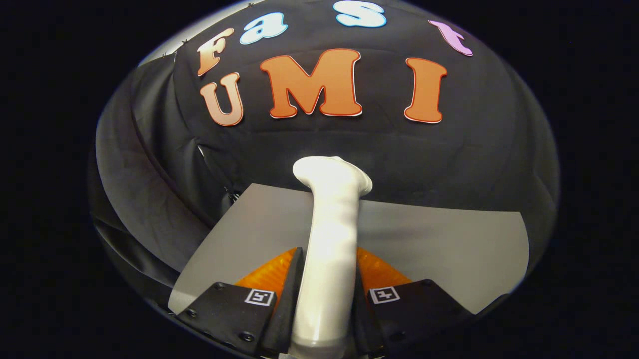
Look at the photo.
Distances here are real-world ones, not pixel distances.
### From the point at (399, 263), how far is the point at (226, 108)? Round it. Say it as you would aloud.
one hundred centimetres

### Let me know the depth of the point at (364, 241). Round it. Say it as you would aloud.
seventeen centimetres

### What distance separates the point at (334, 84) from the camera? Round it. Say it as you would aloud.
fifty-one centimetres

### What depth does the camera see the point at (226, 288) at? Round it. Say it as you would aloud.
six centimetres

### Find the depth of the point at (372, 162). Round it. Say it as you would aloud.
seventy-three centimetres

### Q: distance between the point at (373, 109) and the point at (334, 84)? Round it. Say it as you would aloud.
nineteen centimetres

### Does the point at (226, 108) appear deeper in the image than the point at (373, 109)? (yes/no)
yes

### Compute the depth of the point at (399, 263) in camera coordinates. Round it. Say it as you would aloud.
fourteen centimetres

